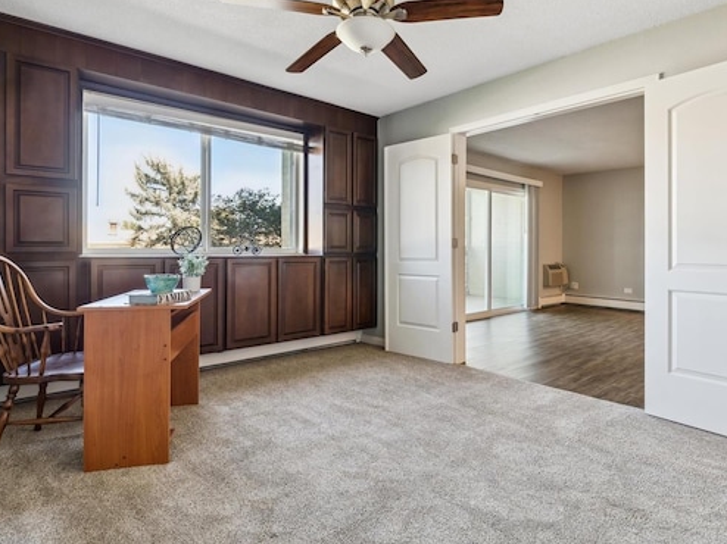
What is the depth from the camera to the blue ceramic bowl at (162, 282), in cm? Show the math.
Edge pixels: (144, 280), (180, 279)
Actual size across the line of sight ~ 19.0 cm
Size in the image = sqrt((180 - 144)**2 + (280 - 279)**2) = 36 px
Focal length ~ 420 px
Depth = focal length * actual size / size in the image = 420 * 19.0 / 36 = 221.7 cm
